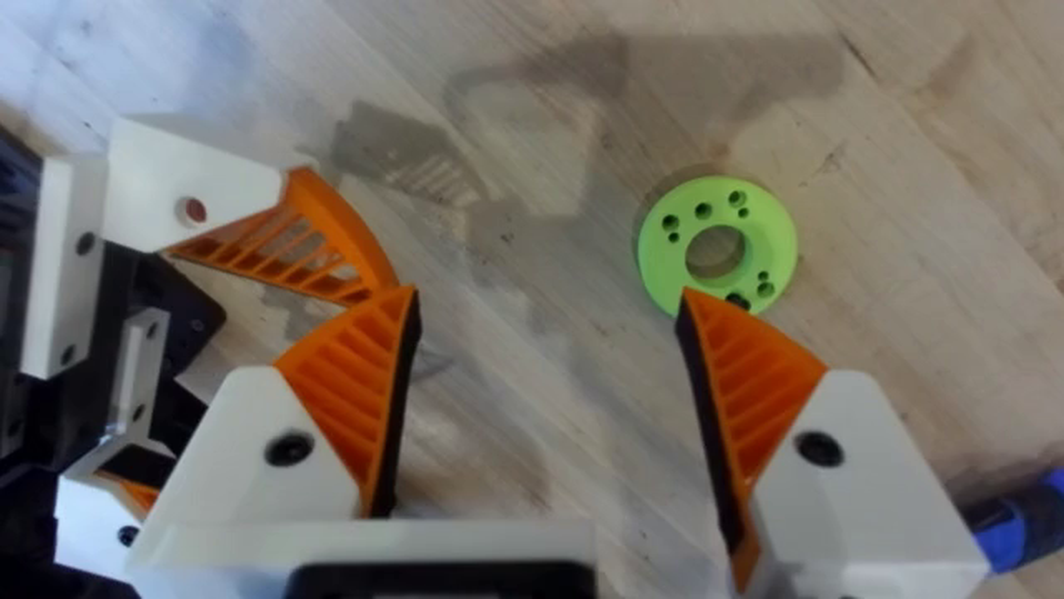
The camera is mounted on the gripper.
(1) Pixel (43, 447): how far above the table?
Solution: ~189 millimeters
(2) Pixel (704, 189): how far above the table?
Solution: ~19 millimeters
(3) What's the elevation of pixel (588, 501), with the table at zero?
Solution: ~0 millimeters
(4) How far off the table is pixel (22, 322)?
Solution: ~199 millimeters
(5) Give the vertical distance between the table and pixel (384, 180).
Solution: ~0 millimeters
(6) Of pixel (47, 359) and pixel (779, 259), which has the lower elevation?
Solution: pixel (779, 259)
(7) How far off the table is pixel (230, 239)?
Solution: ~171 millimeters
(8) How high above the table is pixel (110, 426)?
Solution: ~161 millimeters
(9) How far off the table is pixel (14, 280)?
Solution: ~199 millimeters
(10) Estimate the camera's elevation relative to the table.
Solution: ~357 millimeters
